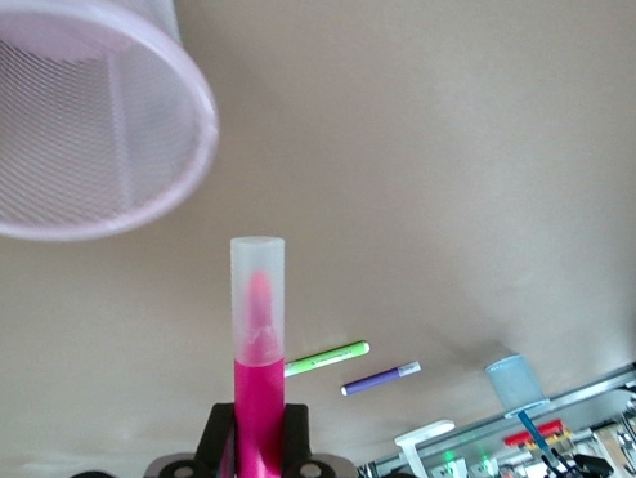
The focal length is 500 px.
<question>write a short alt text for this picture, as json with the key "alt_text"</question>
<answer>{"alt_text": "a gripper holding a marker upright, with more markers on a beige surface and a mesh cup in the corner"}</answer>
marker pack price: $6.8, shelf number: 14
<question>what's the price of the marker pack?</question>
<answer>$6.8</answer>
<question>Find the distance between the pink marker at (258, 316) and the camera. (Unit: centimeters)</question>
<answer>Around 14.0 cm.</answer>
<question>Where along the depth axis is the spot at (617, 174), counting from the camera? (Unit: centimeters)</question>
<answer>Around 47.6 cm.</answer>
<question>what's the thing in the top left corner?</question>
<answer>a light-coloured mesh cup</answer>
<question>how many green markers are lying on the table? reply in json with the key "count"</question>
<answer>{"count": 1}</answer>
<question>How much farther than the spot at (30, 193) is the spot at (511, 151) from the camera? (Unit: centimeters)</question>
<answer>Around 22.1 cm.</answer>
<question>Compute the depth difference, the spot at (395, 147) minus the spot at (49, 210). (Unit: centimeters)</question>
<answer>Around 17.5 cm.</answer>
